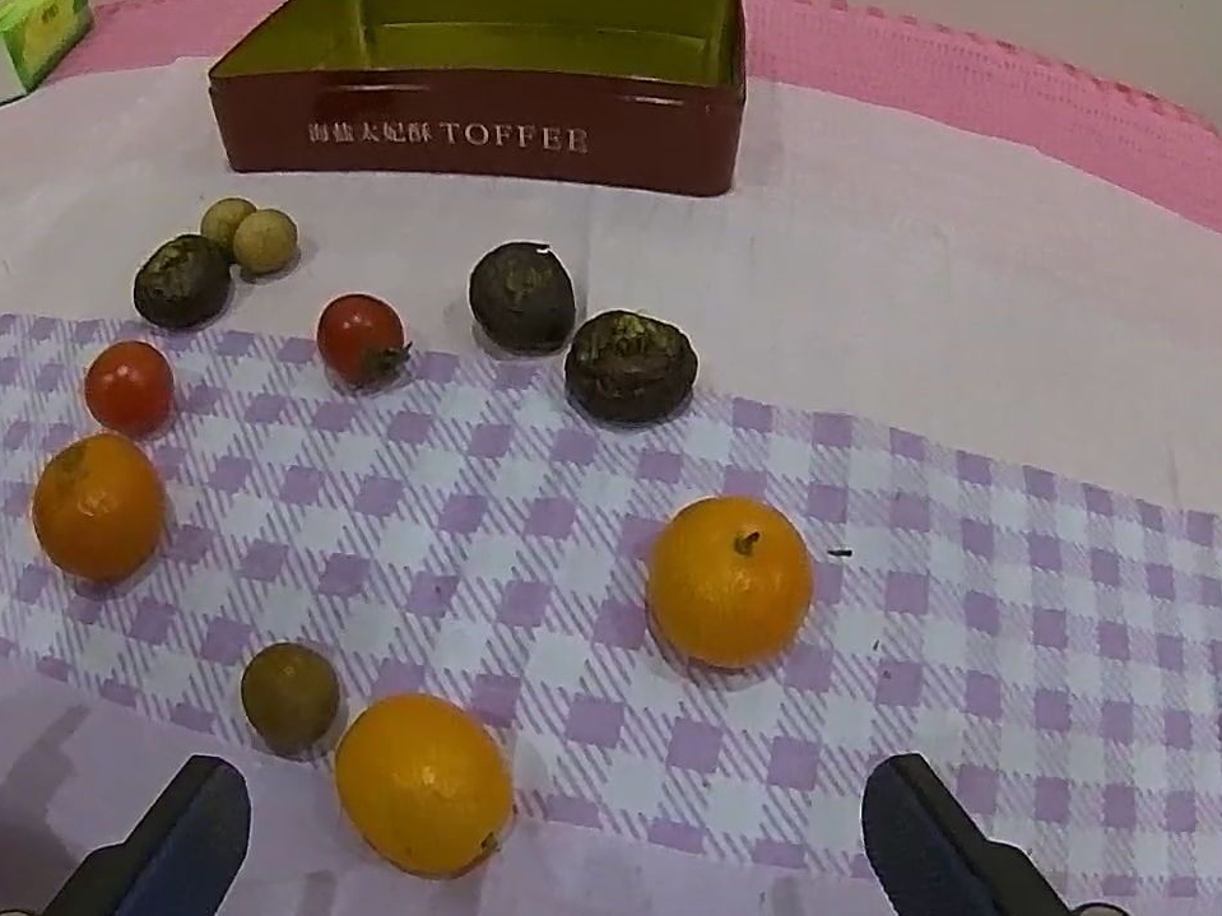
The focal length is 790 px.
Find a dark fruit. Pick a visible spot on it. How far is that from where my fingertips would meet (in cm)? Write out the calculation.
Where the fingertips would meet: at (565, 759), depth ≈ 12.9 cm
Dark fruit: at (630, 368), depth ≈ 22.2 cm
Ahead = object depth − fingertip depth = 22.2 − 12.9 = 9.3 cm
Right of the fingertips ≈ 1.9 cm
Down from the fingertips ≈ -8.6 cm
Straight-line distance = √(ahead² + right² + down²) = √(9.3² + 1.9² + (-8.6)²) = 12.8 cm
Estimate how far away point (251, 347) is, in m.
0.256
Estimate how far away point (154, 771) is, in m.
0.181
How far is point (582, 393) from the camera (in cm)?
23.0
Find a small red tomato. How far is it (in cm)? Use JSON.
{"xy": [128, 386], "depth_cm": 22.1}
